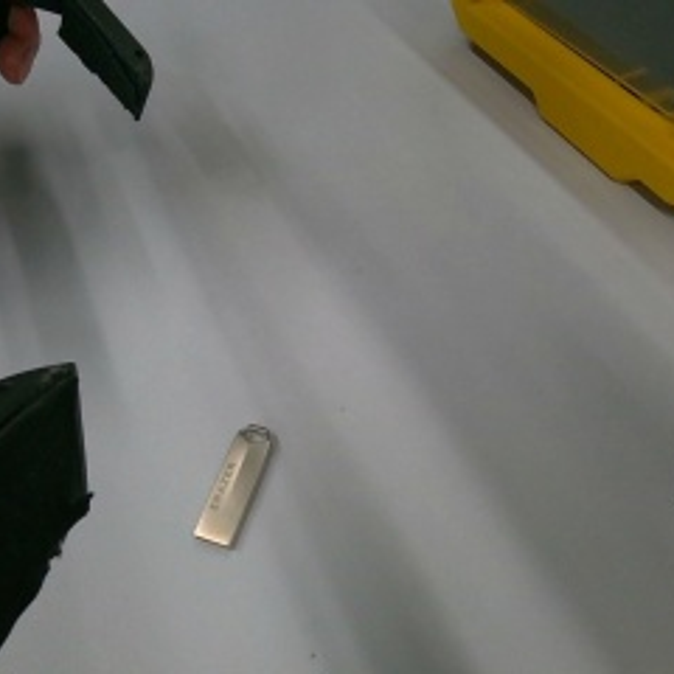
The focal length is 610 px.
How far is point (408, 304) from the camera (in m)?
0.223
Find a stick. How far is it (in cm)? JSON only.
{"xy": [234, 490], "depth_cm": 18.8}
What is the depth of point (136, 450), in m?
0.201
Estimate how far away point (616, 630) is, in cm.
15.6
